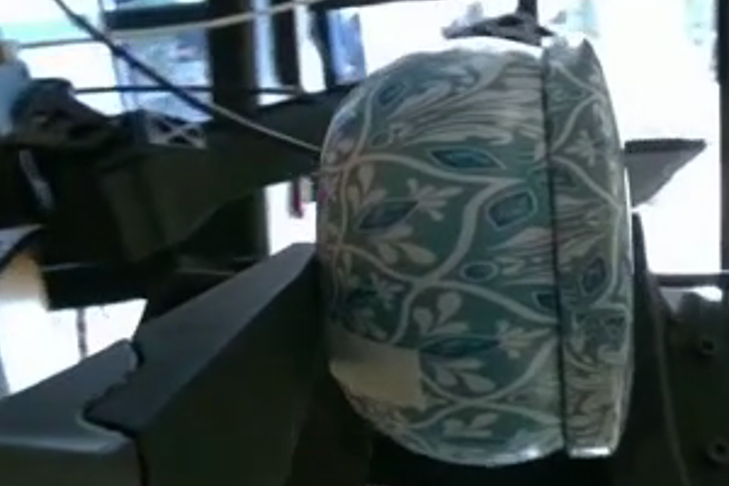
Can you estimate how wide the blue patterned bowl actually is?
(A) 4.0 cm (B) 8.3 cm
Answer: A
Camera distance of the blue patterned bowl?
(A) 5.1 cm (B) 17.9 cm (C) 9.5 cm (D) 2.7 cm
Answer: C
